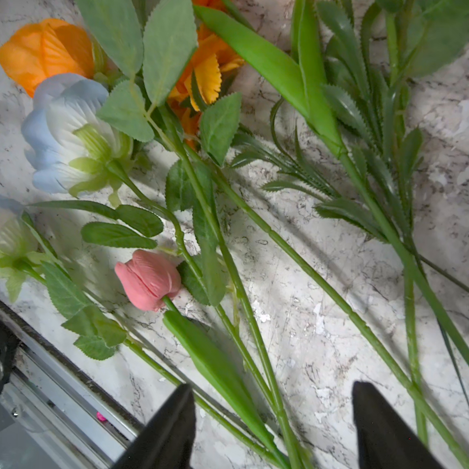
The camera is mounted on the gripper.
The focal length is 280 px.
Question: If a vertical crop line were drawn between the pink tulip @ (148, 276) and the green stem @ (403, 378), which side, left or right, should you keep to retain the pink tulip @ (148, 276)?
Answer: Left.

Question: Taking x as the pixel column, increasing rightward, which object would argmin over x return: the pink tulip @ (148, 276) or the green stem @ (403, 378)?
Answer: The pink tulip.

